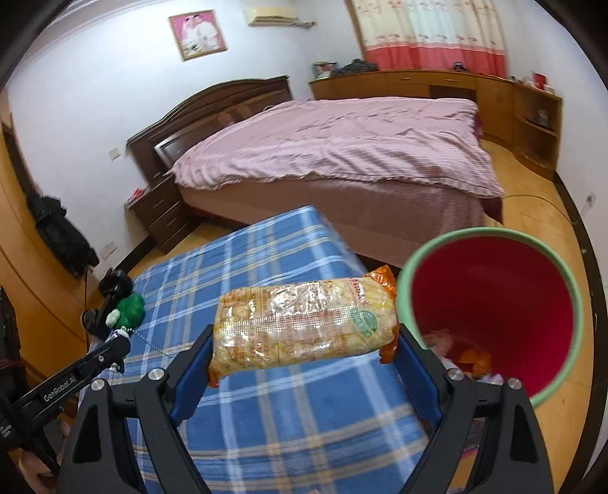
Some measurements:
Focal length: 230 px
So how far away from us is point x=355, y=109 in this picture? No need to be exact. Answer in a sentence. As far as I can tell, point x=355, y=109 is 141 centimetres from the camera.
Tell me the distance between the camera and point x=214, y=324. No need to be exact. Answer in a sentence. Point x=214, y=324 sits 10 centimetres from the camera.
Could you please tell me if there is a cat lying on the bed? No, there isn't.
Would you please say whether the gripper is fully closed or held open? It's held open, around a packet.
Is the red bin at x=494, y=304 nearer to the camera than the long snack packet at x=304, y=323, or the other way round? Answer in a sentence. For the long snack packet at x=304, y=323 versus the red bin at x=494, y=304, closer to the camera is the long snack packet.
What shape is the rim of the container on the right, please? The rim of the container is round.
Is point x=257, y=348 less than 4 centimetres out from the lens? Reply YES or NO. NO.
